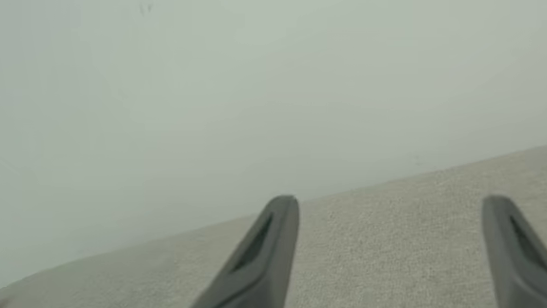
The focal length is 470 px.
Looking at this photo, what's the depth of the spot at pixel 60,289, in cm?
approx. 60.7 cm
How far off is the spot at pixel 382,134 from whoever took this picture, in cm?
approx. 63.0 cm
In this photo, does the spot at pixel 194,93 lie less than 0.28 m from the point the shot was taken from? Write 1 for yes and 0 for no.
0
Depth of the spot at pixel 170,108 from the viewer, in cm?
approx. 72.9 cm
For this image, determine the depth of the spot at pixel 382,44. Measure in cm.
approx. 57.8 cm
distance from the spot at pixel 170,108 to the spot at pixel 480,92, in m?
approx. 0.440 m
